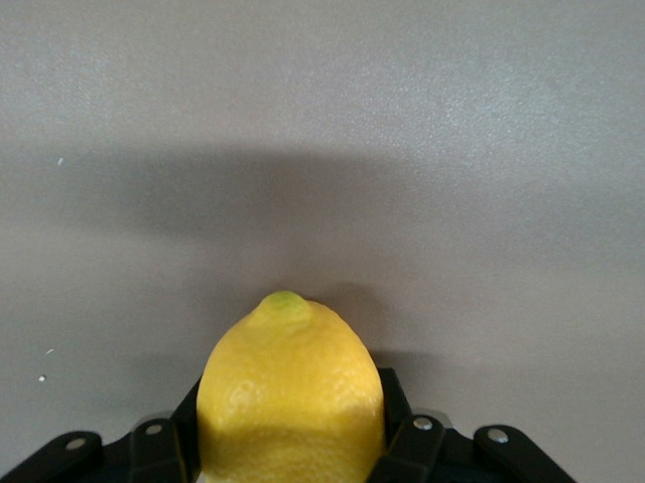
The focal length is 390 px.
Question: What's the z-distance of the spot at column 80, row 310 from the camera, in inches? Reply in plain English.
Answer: The spot at column 80, row 310 sits 6.3 inches from the camera.

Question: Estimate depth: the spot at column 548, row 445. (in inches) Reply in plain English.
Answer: The camera sees the spot at column 548, row 445 at a depth of 6.2 inches.

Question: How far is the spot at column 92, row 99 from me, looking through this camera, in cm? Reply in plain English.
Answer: The distance from the camera to the spot at column 92, row 99 is 14.0 centimeters.

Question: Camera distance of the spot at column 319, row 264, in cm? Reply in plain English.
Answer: The spot at column 319, row 264 is at a depth of 14.8 centimeters.

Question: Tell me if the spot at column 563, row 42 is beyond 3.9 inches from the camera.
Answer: Yes.

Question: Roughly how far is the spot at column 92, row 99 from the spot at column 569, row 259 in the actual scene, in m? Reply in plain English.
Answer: The estimated distance from the spot at column 569, row 259 to the spot at column 92, row 99 is 0.183 meters.

